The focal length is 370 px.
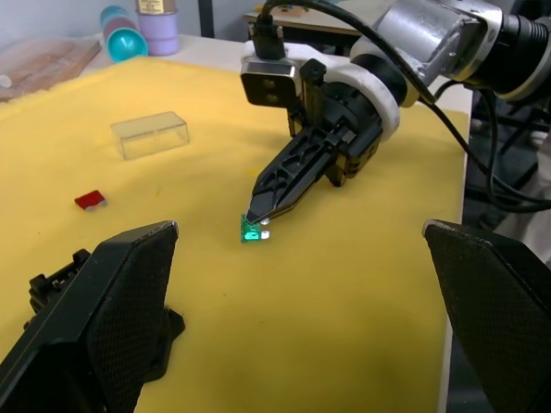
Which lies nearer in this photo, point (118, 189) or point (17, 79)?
point (118, 189)

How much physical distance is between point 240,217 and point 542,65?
24.3cm

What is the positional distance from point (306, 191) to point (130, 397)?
18.9 cm

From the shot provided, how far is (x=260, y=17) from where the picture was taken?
0.750 ft

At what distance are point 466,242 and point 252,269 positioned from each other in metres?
0.153

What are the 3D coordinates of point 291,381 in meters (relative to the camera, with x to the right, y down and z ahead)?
(0.007, 0.081, 0.168)

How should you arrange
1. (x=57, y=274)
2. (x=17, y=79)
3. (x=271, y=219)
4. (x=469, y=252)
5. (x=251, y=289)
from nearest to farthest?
(x=469, y=252)
(x=57, y=274)
(x=251, y=289)
(x=271, y=219)
(x=17, y=79)

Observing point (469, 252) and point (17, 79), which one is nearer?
point (469, 252)

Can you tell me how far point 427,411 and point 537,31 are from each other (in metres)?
0.263

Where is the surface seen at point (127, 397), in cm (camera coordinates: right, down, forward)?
(-2.8, 3.7, 6.9)

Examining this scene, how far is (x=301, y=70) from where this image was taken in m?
0.238

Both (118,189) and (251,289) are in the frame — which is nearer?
(251,289)

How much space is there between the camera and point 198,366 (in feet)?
0.568

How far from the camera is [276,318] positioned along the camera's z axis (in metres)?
0.197

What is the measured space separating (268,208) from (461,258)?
0.157 m

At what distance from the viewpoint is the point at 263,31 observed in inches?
9.27

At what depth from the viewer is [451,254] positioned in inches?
3.59

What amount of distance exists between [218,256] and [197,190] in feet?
0.260

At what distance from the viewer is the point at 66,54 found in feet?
1.901

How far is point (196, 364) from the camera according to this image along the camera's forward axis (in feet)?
0.571

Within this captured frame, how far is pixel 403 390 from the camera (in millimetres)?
168

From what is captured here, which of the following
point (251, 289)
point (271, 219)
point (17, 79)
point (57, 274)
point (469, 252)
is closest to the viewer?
point (469, 252)

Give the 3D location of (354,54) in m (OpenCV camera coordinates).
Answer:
(0.057, -0.111, 0.264)
